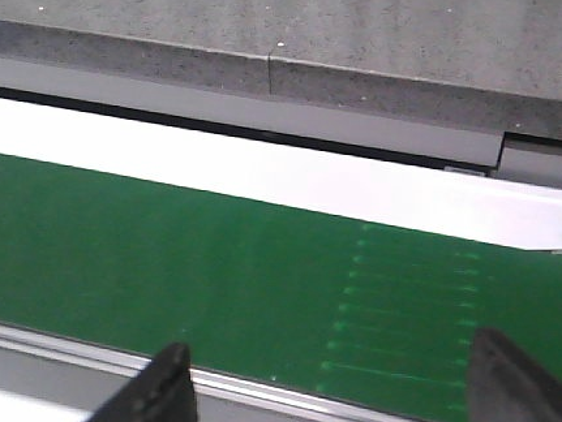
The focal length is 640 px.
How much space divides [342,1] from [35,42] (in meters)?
0.312

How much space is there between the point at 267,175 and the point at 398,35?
0.188 meters

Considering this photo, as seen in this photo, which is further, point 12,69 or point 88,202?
point 12,69

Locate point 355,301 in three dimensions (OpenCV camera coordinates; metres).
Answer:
(0.045, 0.055, 0.388)

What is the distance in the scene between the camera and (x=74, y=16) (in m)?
0.647

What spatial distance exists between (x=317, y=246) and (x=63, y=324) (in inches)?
6.32

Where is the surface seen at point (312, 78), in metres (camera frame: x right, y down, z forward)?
(0.028, -0.120, 0.581)

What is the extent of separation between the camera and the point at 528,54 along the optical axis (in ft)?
1.942

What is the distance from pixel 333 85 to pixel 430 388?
319mm

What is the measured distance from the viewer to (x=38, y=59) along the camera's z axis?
0.663m

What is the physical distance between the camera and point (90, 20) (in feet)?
2.097

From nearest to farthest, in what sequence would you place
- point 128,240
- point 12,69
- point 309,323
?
1. point 309,323
2. point 128,240
3. point 12,69

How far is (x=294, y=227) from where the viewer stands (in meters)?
0.440

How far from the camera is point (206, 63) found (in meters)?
0.603

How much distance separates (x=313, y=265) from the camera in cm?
41.3

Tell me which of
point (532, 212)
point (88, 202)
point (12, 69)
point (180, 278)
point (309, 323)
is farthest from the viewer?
point (12, 69)

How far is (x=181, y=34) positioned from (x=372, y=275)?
13.13 inches

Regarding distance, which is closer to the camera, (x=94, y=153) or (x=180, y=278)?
(x=180, y=278)

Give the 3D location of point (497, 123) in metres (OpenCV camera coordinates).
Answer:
(0.190, -0.077, 0.554)

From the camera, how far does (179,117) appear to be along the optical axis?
672 mm

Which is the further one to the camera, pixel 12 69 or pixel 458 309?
pixel 12 69

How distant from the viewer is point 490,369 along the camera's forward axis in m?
0.096

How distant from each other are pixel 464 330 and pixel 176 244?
0.192 m
